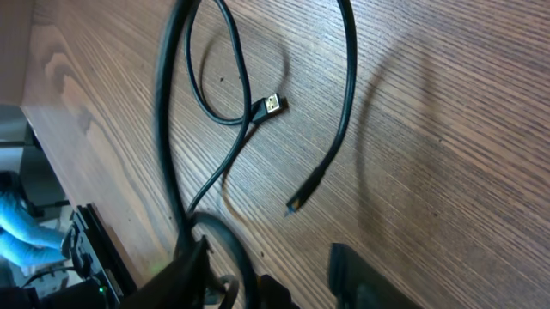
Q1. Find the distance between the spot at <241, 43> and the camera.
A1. About 240 millimeters.

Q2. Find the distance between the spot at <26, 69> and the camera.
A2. About 597 millimeters.

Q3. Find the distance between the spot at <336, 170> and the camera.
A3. About 194 millimeters.

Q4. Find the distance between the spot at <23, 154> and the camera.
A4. About 1956 millimeters.

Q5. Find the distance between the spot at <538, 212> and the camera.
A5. About 134 millimeters.

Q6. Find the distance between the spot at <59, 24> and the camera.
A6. About 478 millimeters.

